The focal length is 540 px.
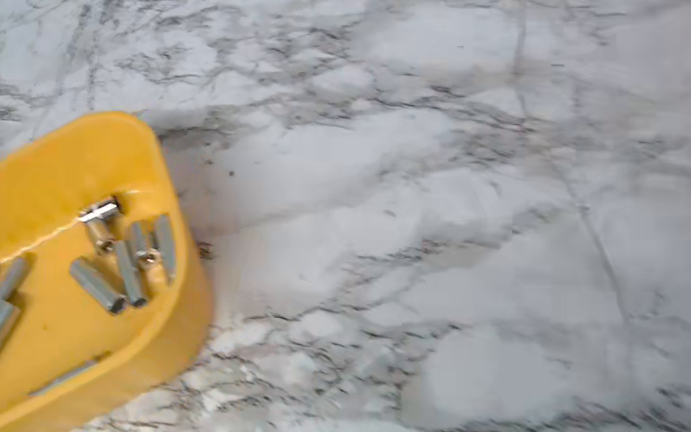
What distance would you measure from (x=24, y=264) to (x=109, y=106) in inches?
5.71

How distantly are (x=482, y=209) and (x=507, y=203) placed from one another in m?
0.014

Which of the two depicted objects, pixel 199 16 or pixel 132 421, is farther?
pixel 199 16

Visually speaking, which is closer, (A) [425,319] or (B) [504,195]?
(A) [425,319]

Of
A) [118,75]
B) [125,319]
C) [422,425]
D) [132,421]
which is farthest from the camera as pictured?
[118,75]

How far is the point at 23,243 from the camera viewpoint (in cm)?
35.9

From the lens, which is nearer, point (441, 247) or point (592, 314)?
point (592, 314)

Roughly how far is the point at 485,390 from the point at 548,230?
9.0 cm

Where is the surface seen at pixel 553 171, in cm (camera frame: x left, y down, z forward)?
(-11.6, -2.3, 32.9)

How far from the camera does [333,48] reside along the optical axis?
1.362 ft

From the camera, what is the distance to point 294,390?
28.8 centimetres

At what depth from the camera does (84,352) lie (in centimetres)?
31.7

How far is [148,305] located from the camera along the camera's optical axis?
1.068 ft

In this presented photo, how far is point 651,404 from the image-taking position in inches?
10.24

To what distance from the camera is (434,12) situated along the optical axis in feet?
1.352

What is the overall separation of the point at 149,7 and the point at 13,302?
0.278 metres

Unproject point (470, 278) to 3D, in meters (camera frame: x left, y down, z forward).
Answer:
(-0.066, 0.032, 0.305)

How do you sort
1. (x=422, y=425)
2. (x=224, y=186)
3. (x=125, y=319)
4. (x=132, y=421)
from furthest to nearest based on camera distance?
(x=224, y=186), (x=125, y=319), (x=132, y=421), (x=422, y=425)

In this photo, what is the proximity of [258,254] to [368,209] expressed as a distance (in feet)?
0.238

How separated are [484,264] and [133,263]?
0.692 ft

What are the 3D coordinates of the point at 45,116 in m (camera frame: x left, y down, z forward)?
(0.259, -0.080, 0.442)

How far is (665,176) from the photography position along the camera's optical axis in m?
0.316

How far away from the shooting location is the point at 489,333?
11.35 inches
